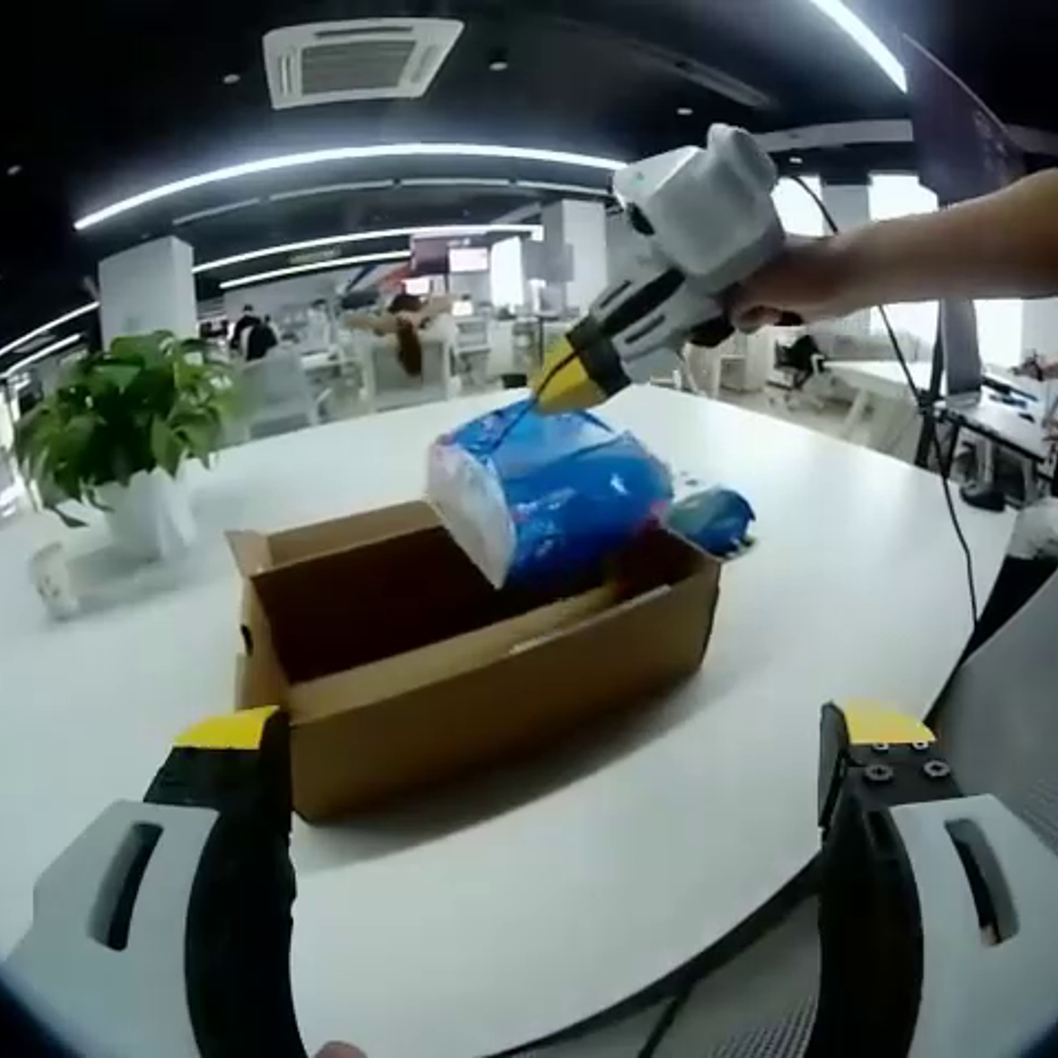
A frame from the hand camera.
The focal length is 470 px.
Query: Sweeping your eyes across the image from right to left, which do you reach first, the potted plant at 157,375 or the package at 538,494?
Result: the package
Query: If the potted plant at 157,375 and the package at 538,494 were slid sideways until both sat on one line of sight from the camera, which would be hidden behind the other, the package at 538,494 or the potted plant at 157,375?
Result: the potted plant
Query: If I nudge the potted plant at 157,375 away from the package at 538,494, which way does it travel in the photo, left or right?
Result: left
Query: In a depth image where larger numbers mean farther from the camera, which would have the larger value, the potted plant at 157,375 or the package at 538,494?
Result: the potted plant
